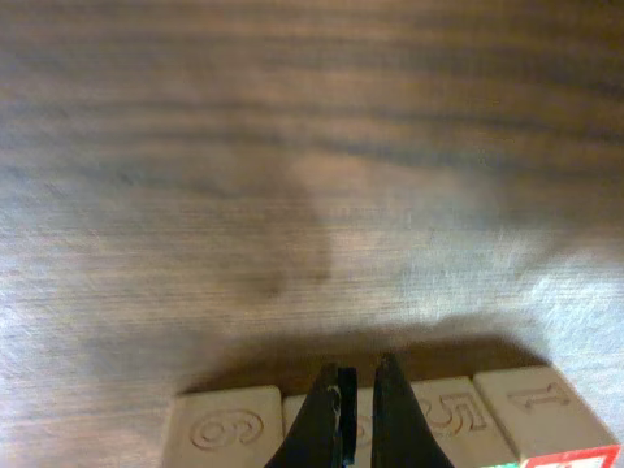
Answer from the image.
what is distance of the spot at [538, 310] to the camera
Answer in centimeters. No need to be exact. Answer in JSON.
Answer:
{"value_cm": 12}
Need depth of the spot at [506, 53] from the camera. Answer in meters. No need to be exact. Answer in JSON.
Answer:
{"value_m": 0.09}
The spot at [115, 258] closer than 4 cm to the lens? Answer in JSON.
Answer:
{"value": false}
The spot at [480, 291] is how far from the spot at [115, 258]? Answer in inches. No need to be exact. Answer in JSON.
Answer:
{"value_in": 4}
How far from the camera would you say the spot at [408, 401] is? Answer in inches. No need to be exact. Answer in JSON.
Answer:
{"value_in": 3}
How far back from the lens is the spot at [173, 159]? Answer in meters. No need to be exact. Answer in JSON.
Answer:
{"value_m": 0.09}
